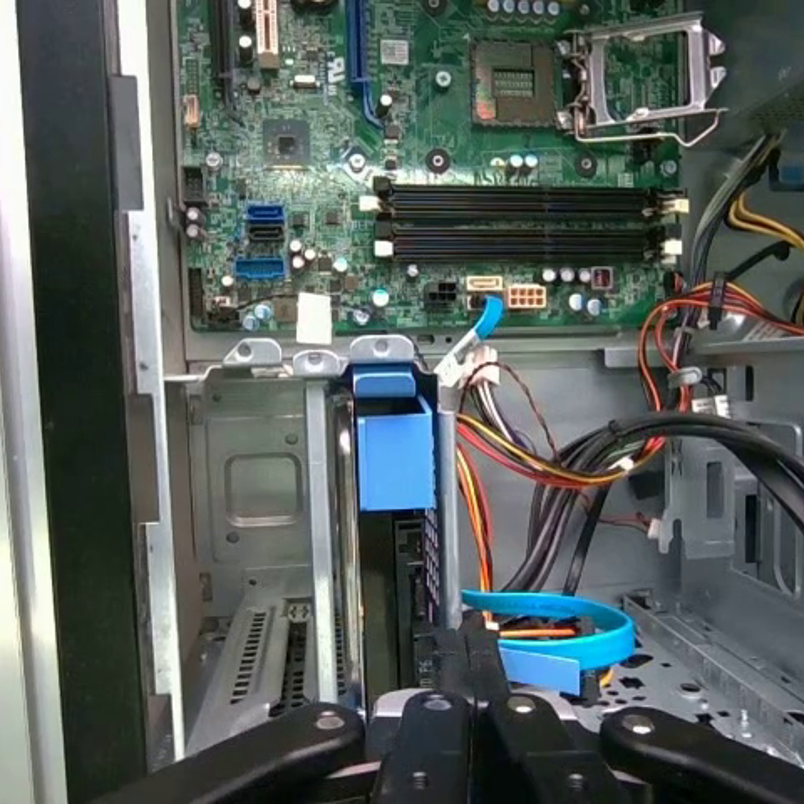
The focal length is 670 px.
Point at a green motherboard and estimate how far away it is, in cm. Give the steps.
Pixel: (337, 116)
Endpoints: (181, 166), (677, 166)
Size in the image = 677 - 181 = 496 px
Physical size ≈ 24.8 cm
Distance = focal length · physical size / size in the image = 670 · 24.8 / 496 = 33.5 cm
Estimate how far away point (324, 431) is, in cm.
19.0
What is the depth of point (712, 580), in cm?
33.5
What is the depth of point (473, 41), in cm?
32.8
